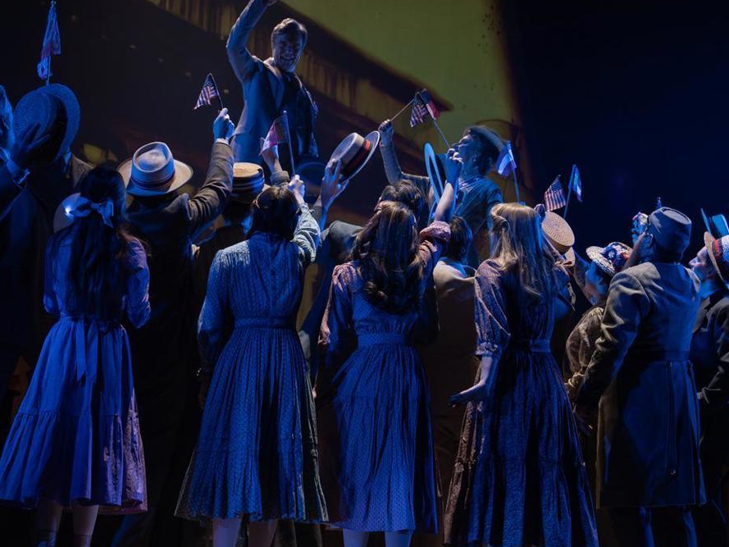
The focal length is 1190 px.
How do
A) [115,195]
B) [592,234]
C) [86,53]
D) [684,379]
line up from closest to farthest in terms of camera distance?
1. [115,195]
2. [684,379]
3. [86,53]
4. [592,234]

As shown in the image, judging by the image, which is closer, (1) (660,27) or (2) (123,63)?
(2) (123,63)

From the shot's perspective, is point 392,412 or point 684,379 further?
point 684,379

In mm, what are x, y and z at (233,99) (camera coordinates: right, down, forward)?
(-922, -1222, 8276)

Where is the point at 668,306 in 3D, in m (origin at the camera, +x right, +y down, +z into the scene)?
(1.48, 0.16, 6.00)

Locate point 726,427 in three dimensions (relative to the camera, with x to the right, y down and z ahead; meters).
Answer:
(1.95, 0.83, 6.69)

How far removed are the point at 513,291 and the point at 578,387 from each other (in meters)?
0.86

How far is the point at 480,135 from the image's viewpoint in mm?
6789

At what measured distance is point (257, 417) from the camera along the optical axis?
4.89m

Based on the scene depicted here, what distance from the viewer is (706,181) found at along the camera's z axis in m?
10.0

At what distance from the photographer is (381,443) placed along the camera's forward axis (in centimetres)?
510

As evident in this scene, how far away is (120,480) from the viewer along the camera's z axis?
15.3 feet

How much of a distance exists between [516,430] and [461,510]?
43 cm

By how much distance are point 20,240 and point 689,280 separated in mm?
3289

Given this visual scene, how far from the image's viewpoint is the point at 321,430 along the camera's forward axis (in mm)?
5342

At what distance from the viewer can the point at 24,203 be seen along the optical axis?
509cm

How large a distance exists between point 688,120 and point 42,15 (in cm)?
557

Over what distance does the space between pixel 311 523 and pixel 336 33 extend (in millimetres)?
4793

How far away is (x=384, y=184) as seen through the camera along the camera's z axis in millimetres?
9520

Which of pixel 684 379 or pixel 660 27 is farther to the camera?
pixel 660 27

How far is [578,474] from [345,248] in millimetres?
1521

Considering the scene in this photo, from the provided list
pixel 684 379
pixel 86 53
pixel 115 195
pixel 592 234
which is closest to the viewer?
pixel 115 195

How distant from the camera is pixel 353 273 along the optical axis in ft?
17.4
